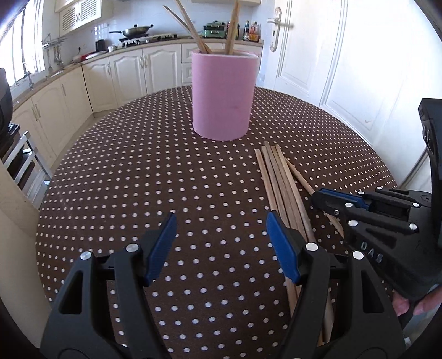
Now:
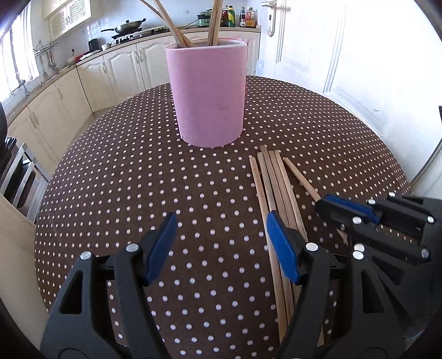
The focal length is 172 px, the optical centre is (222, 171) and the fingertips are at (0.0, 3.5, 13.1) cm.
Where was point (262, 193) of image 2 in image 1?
[267, 179]
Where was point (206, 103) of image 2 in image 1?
[221, 102]
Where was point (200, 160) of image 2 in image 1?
[212, 150]
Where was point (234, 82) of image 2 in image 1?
[247, 87]
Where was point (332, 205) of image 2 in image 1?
[326, 195]
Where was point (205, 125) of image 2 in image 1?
[219, 120]
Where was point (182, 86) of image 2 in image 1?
[202, 85]
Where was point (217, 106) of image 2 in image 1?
[231, 105]
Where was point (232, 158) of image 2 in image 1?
[240, 150]
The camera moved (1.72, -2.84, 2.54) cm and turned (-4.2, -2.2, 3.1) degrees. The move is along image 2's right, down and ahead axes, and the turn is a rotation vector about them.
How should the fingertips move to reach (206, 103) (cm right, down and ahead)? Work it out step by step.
Match in image 1: (221, 102)
Lens distortion: too large to triangulate
Depth by eye ≈ 14.7 cm
Right of the camera ≈ -1.5 cm
Down from the camera ≈ -6.2 cm
Offset = (right, down, depth) − fingertips = (-1.5, -6.2, 14.7) − (0.0, 3.5, 13.1) = (-1.5, -9.7, 1.6) cm
Is that point where the fingertips would close? no
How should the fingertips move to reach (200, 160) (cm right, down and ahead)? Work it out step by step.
Match in image 1: (212, 150)
Lens distortion: small
Without the rotation = (212, 150) rotated by (4.2, 2.2, -3.1) degrees = (217, 138)
Shift in y = 138 − 160 = -22 px
Pixels from centre = 138 − 171 = -33 px
Depth = (focal length × move down − pixels from centre × move ahead) ÷ shift = (172 × (-2.84) − (-33) × 2.54) ÷ (-22) = (-488.48 − (-83.82)) ÷ (-22) = -404.66 ÷ (-22) = 18.4 cm
Right of the camera = (x − centre x) × depth ÷ focal length = (200 − 222) × 18.4 ÷ 172 = -2.4 cm
Down from the camera = (y − centre y) × depth ÷ focal length = (160 − 171) × 18.4 ÷ 172 = -1.2 cm
Offset = (right, down, depth) − fingertips = (-2.4, -1.2, 18.4) − (0.0, 3.5, 13.1) = (-2.4, -4.7, 5.3) cm
Is that point where the fingertips would close? no
